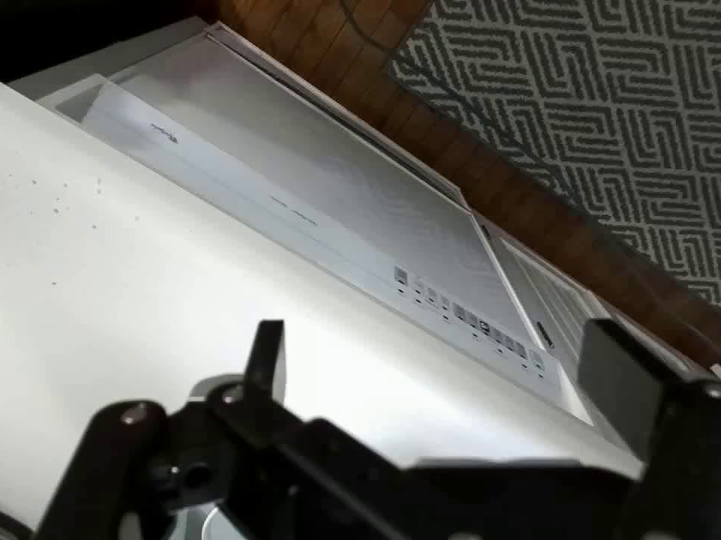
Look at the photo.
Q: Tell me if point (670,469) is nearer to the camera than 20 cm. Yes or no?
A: yes
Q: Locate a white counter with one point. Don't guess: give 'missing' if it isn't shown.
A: (109,314)
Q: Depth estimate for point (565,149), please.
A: It's about 125.6 cm away.
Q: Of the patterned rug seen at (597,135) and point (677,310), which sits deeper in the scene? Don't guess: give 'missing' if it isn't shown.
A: point (677,310)
